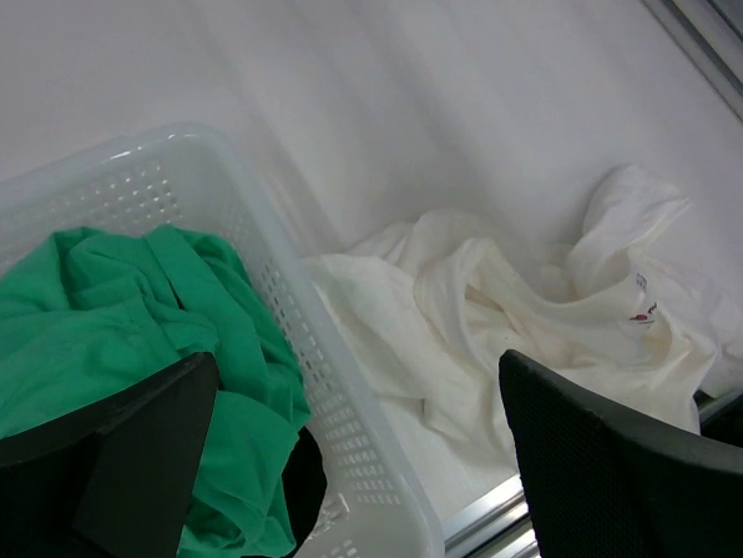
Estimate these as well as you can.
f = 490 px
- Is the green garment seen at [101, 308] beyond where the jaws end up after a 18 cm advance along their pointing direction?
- Nope
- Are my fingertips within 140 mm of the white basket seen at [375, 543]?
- Nope
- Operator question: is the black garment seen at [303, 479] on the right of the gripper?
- Nope
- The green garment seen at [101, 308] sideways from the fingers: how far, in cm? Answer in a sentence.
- Laterally, the green garment seen at [101, 308] lies away from the gripper tips by 14.5 cm to the left.
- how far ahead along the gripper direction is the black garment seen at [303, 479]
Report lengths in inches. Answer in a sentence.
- The approach depth from the fingertips to the black garment seen at [303, 479] is about 1.6 in.
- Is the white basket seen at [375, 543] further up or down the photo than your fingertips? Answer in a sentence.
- The white basket seen at [375, 543] is further down in the photo.
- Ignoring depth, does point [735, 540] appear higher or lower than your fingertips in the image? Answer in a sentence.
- Point [735, 540] is lower in the image.
